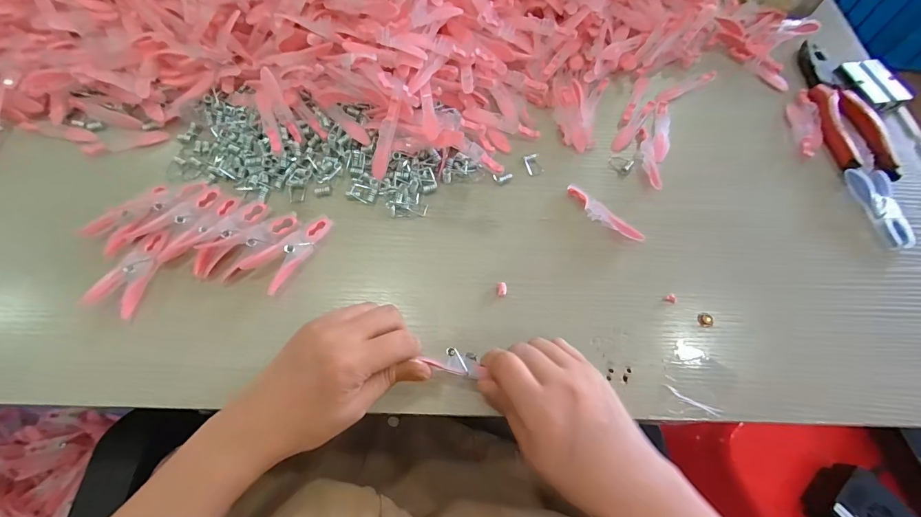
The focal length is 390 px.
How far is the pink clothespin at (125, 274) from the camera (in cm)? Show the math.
Opposite edges: (166, 234), (121, 318)
Physical size ≈ 7.9 cm
Apparent size = √((166 - 121)² + (318 - 234)²) = 95 px
Depth = focal length · physical size / apparent size = 390 · 7.9 / 95 = 32.4 cm
